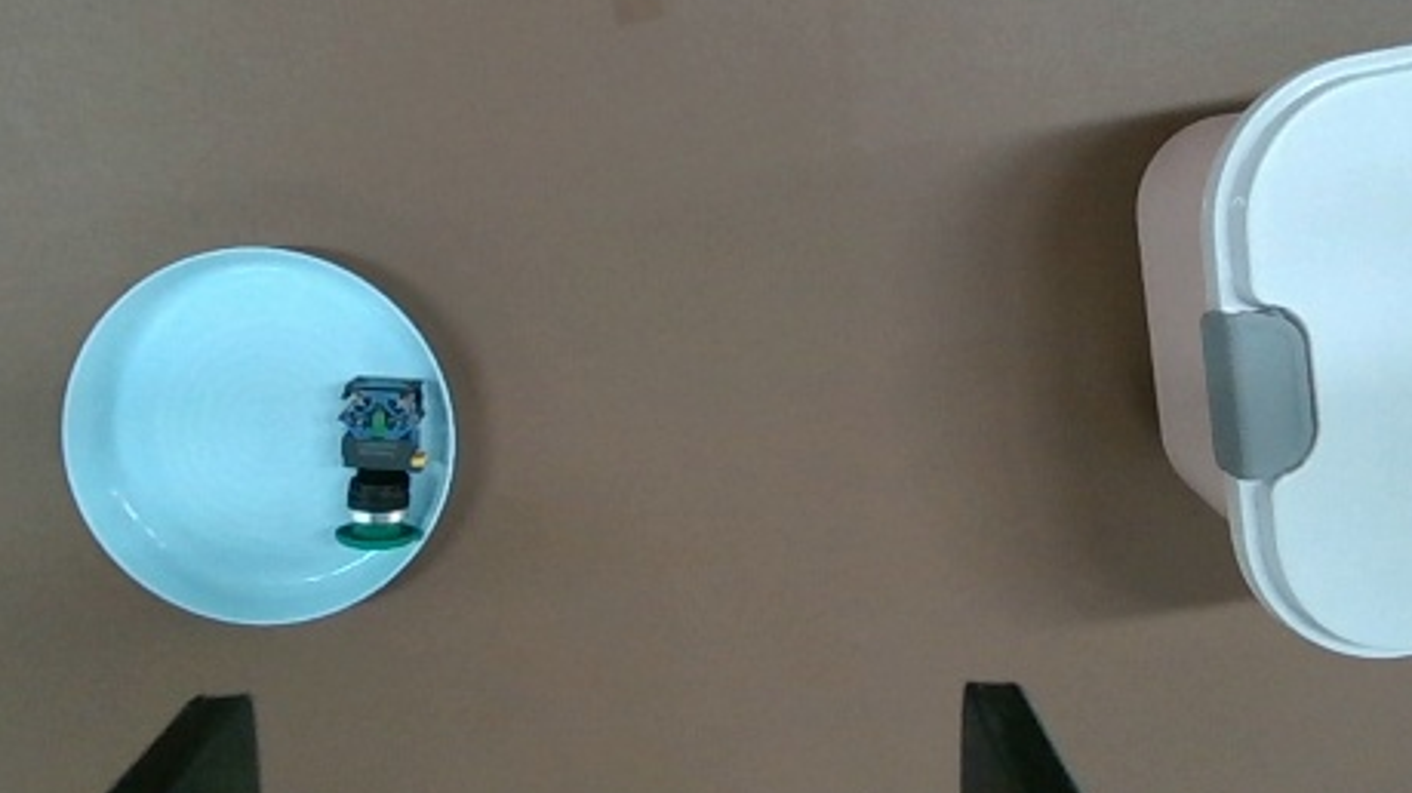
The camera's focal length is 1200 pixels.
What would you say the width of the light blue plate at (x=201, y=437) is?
Best guess: 0.185 m.
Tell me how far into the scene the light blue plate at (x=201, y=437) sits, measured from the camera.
Depth: 0.581 m.
